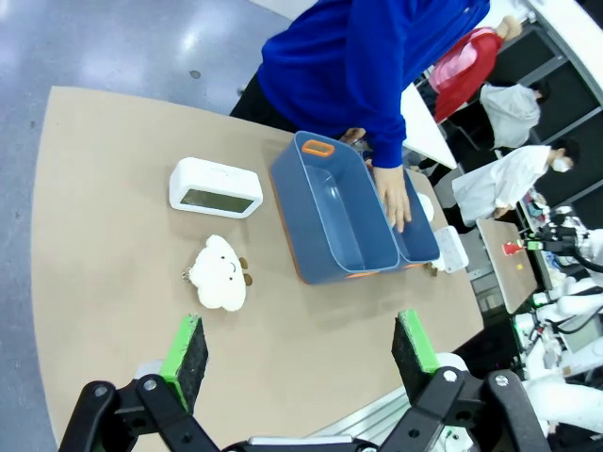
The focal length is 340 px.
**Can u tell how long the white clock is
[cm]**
14.1 cm

